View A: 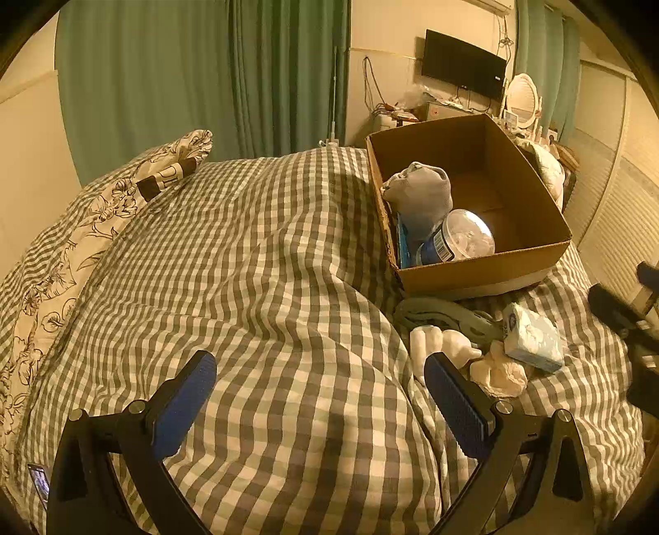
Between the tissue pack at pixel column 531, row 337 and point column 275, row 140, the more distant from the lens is point column 275, row 140.
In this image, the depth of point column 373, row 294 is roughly 256 mm.
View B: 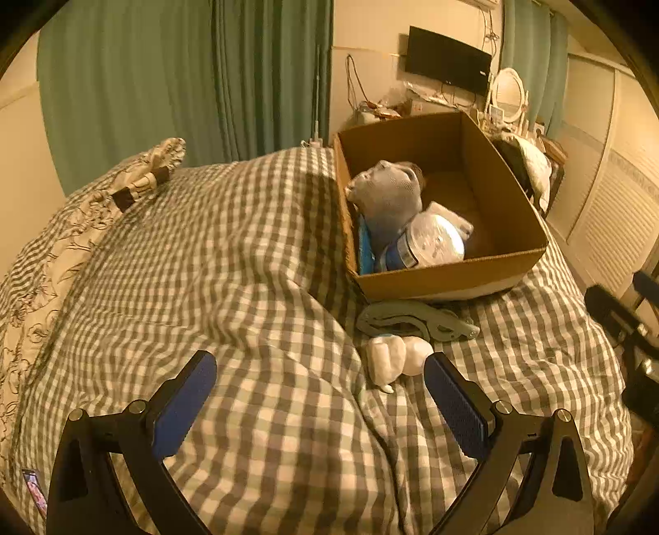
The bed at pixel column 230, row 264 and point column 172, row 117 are 1417 mm apart.
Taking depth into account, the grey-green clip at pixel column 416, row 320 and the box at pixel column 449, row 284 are 51 mm apart.
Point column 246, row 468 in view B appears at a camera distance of 116 mm.
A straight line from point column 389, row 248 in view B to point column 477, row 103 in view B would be 2208 mm long.
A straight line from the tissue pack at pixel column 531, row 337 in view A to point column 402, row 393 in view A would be 124 mm long.
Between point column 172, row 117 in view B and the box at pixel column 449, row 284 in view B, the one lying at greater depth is point column 172, row 117 in view B.
